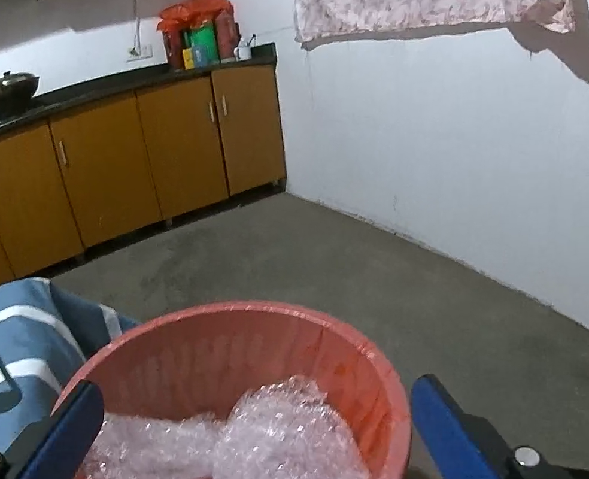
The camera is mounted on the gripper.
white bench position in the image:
Not in frame
